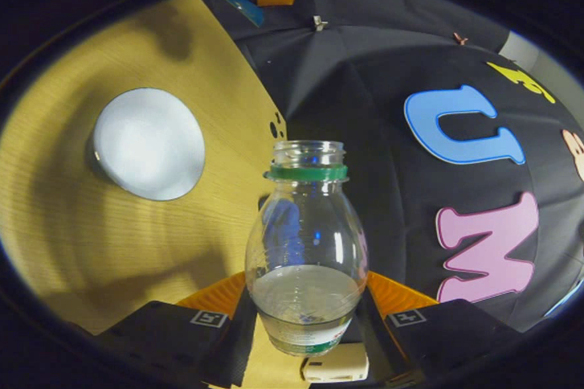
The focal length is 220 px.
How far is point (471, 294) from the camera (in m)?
0.354
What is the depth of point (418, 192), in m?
0.470
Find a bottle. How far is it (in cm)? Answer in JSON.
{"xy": [306, 248], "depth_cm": 9.1}
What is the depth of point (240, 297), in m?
0.103
